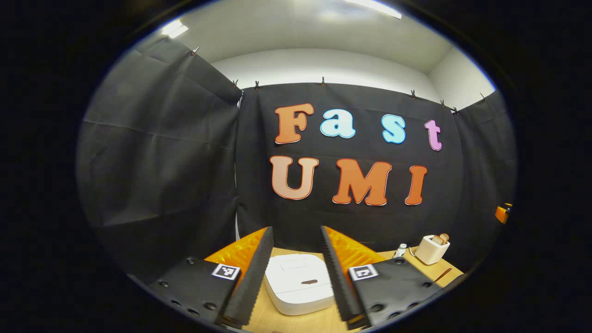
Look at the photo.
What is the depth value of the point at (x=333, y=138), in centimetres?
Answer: 86.7
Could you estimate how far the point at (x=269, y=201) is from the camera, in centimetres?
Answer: 94.8
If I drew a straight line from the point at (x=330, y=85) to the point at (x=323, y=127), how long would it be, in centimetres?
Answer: 39.6
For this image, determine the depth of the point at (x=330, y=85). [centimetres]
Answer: 90.2
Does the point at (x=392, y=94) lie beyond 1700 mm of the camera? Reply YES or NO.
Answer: NO
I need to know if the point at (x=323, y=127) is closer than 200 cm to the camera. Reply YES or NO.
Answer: YES
